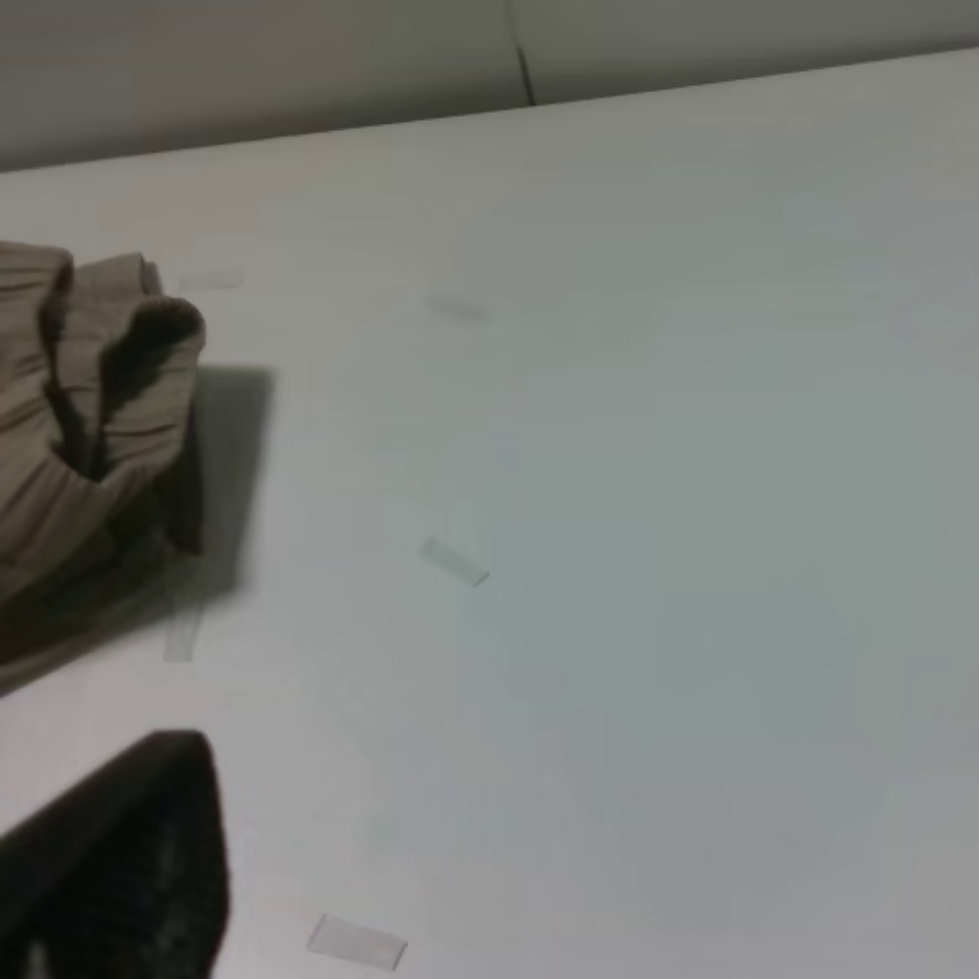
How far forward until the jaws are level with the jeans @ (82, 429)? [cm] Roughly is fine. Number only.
34

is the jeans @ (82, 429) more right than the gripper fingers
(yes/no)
no

